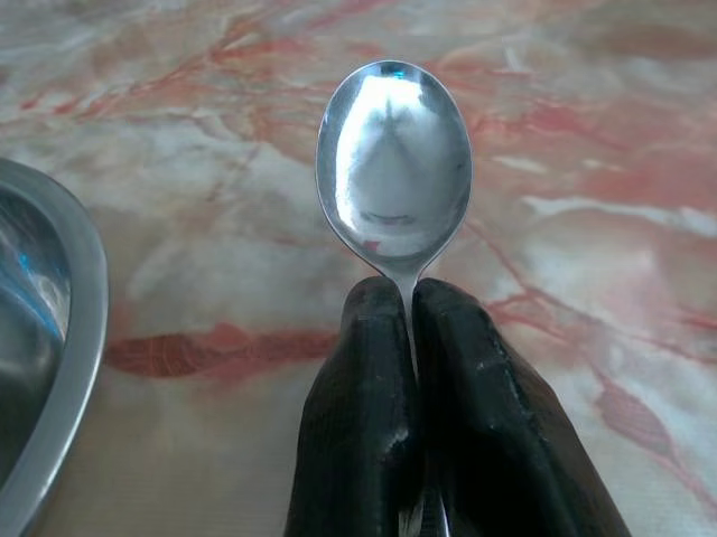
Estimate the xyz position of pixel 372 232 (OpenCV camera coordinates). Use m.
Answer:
(0.004, -0.008, 0.122)

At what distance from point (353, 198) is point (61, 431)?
0.08 m

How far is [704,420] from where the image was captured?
116 millimetres

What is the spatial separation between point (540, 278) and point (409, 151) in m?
0.07

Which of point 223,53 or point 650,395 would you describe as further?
point 223,53

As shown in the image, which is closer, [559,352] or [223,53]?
[559,352]

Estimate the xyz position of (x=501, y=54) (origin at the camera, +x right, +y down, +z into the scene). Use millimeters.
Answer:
(84, -121, 259)

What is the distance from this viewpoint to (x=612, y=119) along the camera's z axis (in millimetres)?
211

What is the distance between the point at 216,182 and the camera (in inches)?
7.65

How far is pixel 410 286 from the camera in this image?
4.20 inches

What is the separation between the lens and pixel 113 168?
0.676 feet

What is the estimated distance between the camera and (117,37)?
0.31m

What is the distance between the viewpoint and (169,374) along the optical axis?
134 millimetres

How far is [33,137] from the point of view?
22.7 cm

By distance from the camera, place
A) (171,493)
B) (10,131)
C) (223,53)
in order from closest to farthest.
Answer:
1. (171,493)
2. (10,131)
3. (223,53)

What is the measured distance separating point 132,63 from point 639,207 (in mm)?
289

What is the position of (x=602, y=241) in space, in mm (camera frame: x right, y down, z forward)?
(88, -8, 160)

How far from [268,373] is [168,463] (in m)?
0.03

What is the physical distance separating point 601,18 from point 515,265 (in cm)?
22.8

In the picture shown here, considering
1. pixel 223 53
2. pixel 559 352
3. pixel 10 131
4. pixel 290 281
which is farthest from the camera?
pixel 223 53

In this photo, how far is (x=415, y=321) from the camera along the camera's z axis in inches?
3.45

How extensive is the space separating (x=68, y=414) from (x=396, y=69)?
10.8 cm
